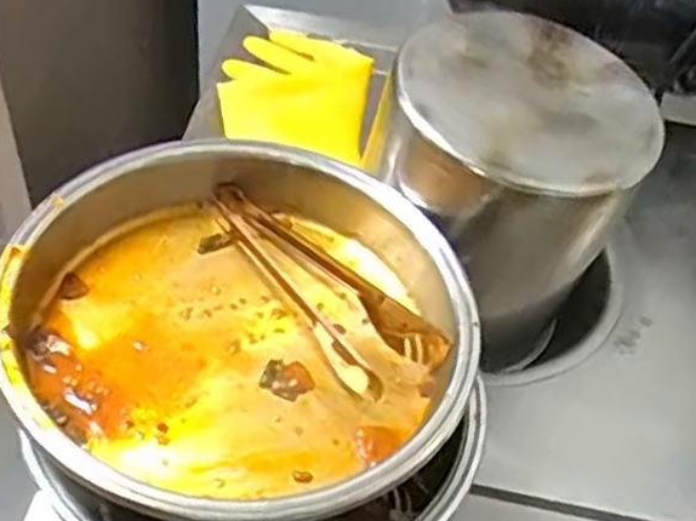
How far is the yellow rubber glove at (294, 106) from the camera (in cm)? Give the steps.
Endpoints: (217, 83), (363, 115)
True span ≈ 14.7 cm
Span in the image = sqrt((363 - 217)^2 + (115 - 83)^2) = 149 px
Focal length ≈ 860 px
Depth = focal length * true span / span in the image = 860 * 14.7 / 149 = 84.8 cm
